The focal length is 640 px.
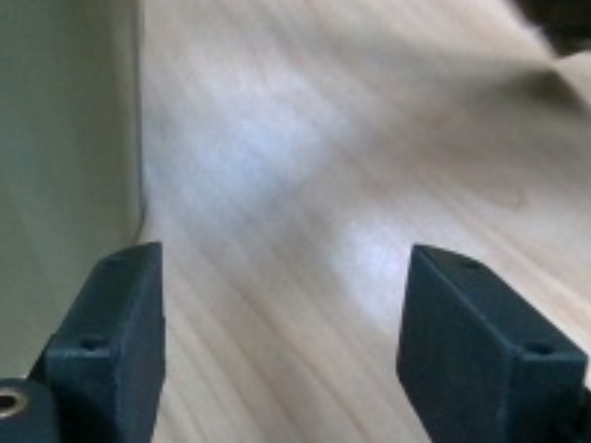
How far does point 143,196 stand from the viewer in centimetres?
21.2

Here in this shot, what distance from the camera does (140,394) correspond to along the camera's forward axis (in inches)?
3.33

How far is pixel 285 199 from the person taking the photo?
0.735ft

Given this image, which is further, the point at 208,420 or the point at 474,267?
the point at 208,420

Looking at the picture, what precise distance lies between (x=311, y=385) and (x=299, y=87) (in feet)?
0.389

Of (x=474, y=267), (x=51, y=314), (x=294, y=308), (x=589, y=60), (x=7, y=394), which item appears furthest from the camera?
(x=589, y=60)

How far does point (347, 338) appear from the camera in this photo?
0.199m

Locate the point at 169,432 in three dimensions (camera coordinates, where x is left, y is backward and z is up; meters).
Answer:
(0.036, -0.177, -0.061)

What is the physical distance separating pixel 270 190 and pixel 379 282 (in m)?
0.049

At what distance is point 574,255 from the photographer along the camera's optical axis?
22.3 cm

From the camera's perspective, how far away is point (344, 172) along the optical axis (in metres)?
0.233

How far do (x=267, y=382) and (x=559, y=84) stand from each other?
167mm

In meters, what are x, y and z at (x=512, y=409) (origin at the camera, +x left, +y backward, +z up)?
(-0.025, -0.076, -0.022)

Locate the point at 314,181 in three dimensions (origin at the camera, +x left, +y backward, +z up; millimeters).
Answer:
(-6, -229, 14)

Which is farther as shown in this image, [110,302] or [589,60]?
[589,60]

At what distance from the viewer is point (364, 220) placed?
22.3 centimetres

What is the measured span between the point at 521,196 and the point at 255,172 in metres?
0.093

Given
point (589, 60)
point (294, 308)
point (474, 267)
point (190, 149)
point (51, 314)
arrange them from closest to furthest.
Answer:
point (474, 267)
point (51, 314)
point (294, 308)
point (190, 149)
point (589, 60)

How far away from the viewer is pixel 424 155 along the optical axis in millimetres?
240

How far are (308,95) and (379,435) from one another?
129mm

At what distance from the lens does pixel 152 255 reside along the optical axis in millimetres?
104

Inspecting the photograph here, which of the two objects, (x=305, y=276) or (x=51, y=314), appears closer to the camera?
(x=51, y=314)

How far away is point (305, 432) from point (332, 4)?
0.594ft
